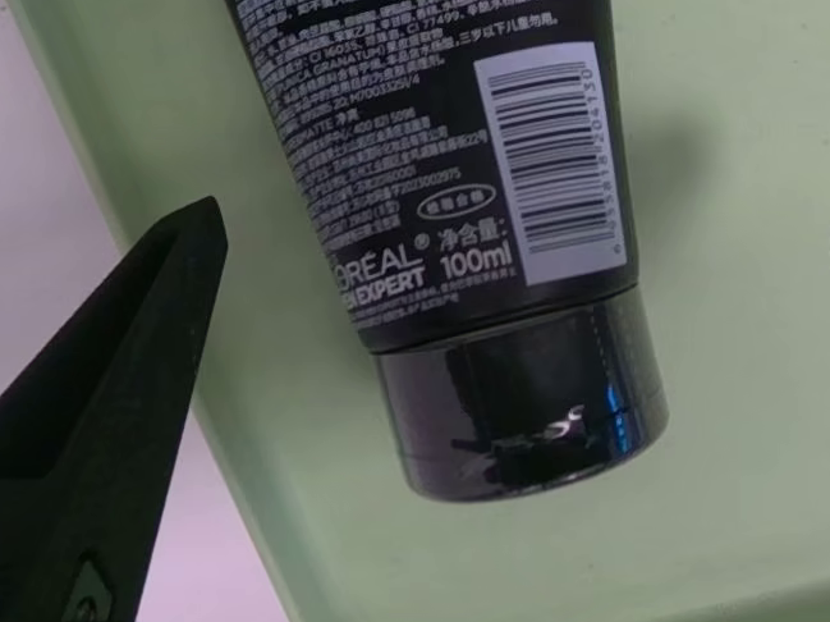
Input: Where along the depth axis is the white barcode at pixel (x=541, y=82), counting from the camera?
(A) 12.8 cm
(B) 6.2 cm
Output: (A)
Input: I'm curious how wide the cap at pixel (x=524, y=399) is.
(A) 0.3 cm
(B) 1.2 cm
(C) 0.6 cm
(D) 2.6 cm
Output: (D)
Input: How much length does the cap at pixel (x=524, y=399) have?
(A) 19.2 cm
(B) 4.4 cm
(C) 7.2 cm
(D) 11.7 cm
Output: (B)
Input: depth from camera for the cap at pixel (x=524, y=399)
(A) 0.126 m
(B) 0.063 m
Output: (A)
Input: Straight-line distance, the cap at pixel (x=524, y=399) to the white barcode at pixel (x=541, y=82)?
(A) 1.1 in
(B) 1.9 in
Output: (B)
